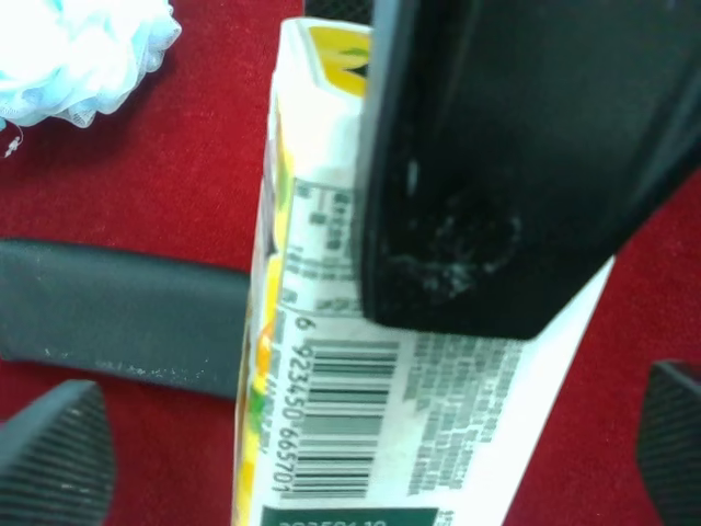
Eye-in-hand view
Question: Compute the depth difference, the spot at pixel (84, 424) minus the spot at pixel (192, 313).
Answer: -0.239 m

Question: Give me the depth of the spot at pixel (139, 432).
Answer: 0.380 m

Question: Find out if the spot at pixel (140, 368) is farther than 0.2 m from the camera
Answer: Yes

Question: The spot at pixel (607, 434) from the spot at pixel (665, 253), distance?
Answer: 0.098 m

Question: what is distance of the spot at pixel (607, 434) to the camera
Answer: 0.338 m

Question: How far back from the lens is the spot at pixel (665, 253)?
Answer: 0.349 m

